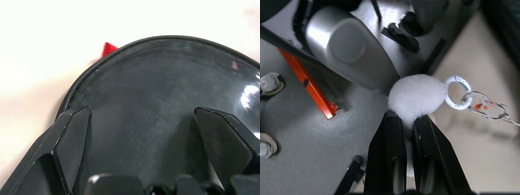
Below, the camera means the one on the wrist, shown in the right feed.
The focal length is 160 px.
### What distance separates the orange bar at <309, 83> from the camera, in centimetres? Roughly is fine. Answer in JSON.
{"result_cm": 79}

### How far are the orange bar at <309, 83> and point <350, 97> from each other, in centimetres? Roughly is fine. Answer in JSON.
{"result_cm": 21}

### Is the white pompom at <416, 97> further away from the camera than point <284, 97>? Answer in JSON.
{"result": false}

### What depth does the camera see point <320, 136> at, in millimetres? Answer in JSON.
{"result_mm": 857}

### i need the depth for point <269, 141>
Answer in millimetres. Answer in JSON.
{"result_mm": 849}

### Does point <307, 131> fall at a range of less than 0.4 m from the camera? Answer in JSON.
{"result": false}

